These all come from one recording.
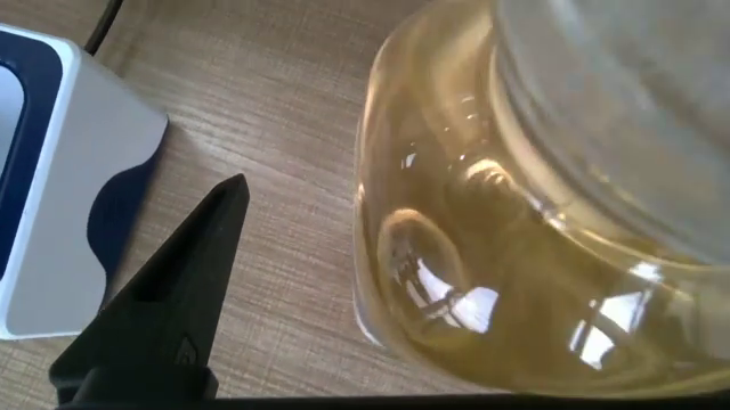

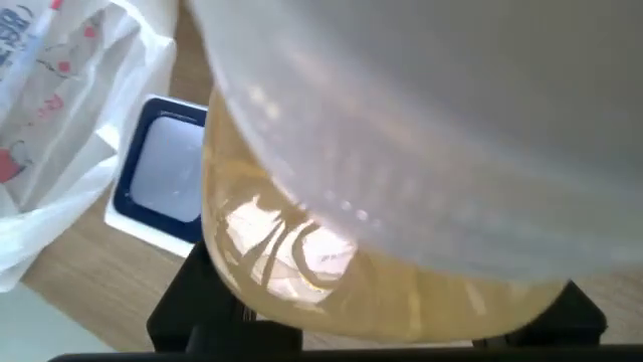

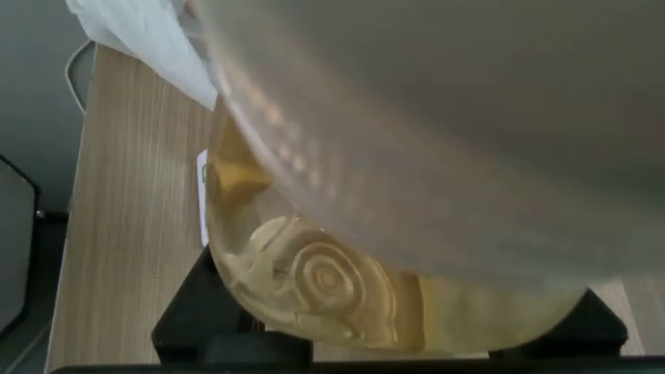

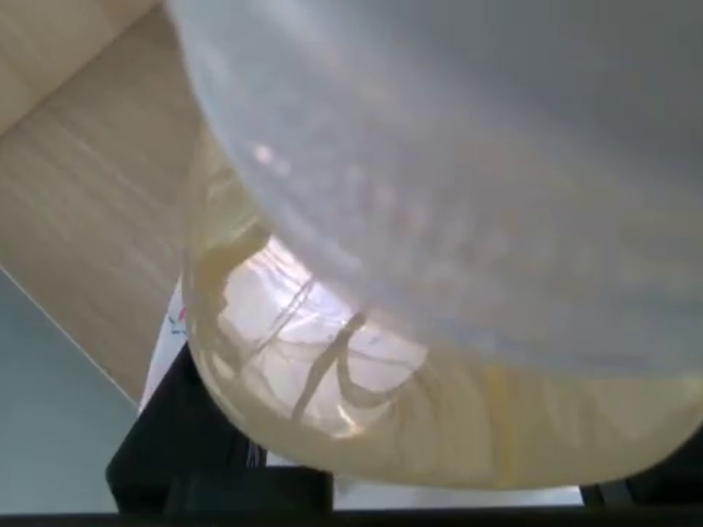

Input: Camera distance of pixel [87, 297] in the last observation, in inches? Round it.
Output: 16 inches
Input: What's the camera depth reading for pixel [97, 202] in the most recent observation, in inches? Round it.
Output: 18 inches
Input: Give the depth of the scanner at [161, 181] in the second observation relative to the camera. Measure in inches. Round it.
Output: 9 inches
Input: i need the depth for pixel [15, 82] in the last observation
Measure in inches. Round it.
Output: 19 inches
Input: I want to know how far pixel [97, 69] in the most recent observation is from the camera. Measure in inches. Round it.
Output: 21 inches
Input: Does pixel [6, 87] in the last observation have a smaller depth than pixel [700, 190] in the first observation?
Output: no
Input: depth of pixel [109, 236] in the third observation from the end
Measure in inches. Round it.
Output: 11 inches
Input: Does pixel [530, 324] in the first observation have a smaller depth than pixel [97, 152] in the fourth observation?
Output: yes
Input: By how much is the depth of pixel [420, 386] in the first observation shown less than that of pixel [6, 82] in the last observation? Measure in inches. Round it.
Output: 12 inches
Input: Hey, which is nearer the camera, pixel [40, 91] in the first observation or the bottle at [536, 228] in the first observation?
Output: pixel [40, 91] in the first observation
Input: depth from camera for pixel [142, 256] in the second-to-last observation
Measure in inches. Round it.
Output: 11 inches
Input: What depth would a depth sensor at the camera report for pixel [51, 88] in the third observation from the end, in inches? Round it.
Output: 13 inches
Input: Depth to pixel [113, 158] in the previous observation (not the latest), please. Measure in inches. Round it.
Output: 12 inches
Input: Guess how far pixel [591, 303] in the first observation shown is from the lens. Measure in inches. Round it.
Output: 7 inches
